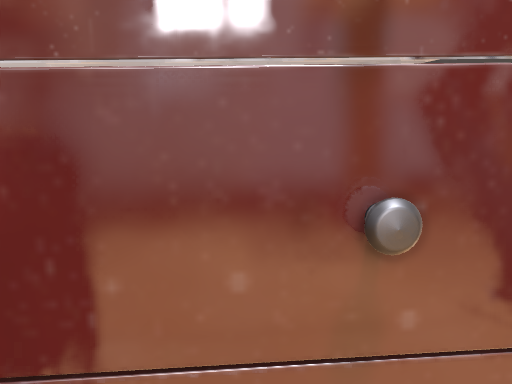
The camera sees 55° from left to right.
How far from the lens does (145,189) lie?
0.296 m

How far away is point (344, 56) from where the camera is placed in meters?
0.293

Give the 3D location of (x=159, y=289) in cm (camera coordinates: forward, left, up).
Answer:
(30.7, 6.0, -6.1)

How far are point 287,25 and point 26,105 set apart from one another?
158 mm

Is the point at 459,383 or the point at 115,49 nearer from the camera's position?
the point at 115,49

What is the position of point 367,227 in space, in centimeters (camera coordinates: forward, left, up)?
(28.4, -6.5, -2.1)

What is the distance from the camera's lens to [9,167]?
0.941 ft

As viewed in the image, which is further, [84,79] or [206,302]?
[206,302]

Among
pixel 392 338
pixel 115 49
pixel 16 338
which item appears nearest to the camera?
pixel 115 49

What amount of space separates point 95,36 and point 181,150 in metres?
0.080

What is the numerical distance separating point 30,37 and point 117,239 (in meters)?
0.126

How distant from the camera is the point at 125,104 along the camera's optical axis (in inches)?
11.28

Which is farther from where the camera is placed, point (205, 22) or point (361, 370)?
point (361, 370)

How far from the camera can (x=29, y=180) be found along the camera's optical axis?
0.289m

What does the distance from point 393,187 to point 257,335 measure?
0.129 m

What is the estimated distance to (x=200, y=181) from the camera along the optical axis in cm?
29.8

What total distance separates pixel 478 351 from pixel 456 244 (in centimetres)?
8.1

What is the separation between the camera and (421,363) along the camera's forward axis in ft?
1.089

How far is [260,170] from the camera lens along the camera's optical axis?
300 millimetres

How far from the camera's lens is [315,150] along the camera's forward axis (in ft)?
0.987

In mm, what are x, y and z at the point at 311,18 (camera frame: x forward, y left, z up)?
(287, -32, 102)

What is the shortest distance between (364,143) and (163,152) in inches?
4.83

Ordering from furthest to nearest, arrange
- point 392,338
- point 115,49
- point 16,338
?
point 392,338, point 16,338, point 115,49
